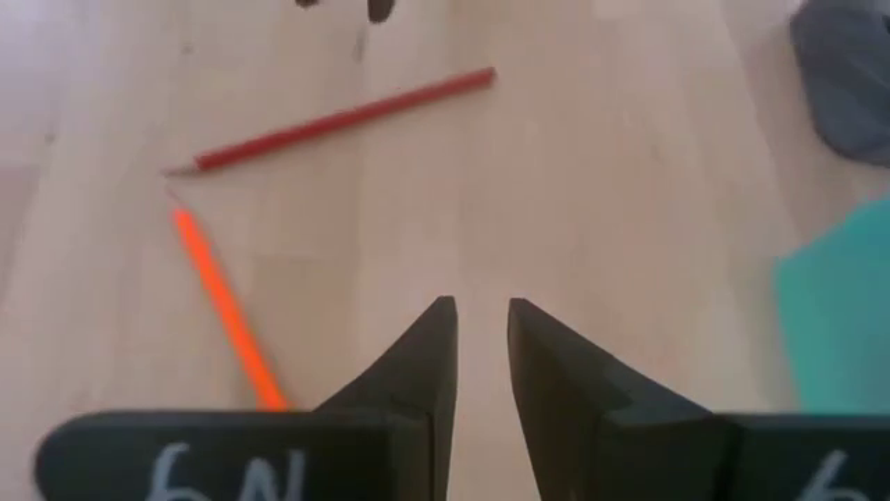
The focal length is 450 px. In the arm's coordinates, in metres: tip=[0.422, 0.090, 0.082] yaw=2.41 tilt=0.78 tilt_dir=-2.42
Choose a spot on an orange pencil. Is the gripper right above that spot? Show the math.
Orange pencil: at (223, 313)
Where the gripper would land: (443, 375)
Gap right in the picture ≈ -0.093 m
Gap up in the picture ≈ 0.023 m
Picture right, in the arm's axes = (cos(yaw), sin(yaw)) = (cos(2.41), sin(2.41)) = (-0.744, 0.668)
Picture up, in the arm's axes = (-sin(yaw), cos(yaw)) = (-0.668, -0.744)
Move = gap right * picture right + gap up * picture up = -0.093 * (-0.744, 0.668) + 0.023 * (-0.668, -0.744) = (0.054, -0.079) m
Target = tip + move = (0.422, 0.090) + (0.054, -0.079) = (0.476, 0.011) m
Length of the move = sqrt(0.054^2 + (-0.079)^2) = 0.096 m
Lined up (within 0.02 m)? 0.096 >= 0.02, so no
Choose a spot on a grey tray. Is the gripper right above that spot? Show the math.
Grey tray: at (848, 70)
Where the gripper would land: (443, 375)
Gap right in the picture ≈ 0.233 m
Gap up in the picture ≈ 0.172 m
Picture right, in the arm's axes = (cos(yaw), sin(yaw)) = (cos(2.41), sin(2.41)) = (-0.744, 0.668)
Picture up, in the arm's axes = (-sin(yaw), cos(yaw)) = (-0.668, -0.744)
Move = gap right * picture right + gap up * picture up = 0.233 * (-0.744, 0.668) + 0.172 * (-0.668, -0.744) = (-0.288, 0.028) m
Target = tip + move = (0.422, 0.090) + (-0.288, 0.028) = (0.134, 0.118) m
Length of the move = sqrt((-0.288)^2 + 0.028^2) = 0.289 m
Lined up (within 0.02 m)? 0.289 >= 0.02, so no
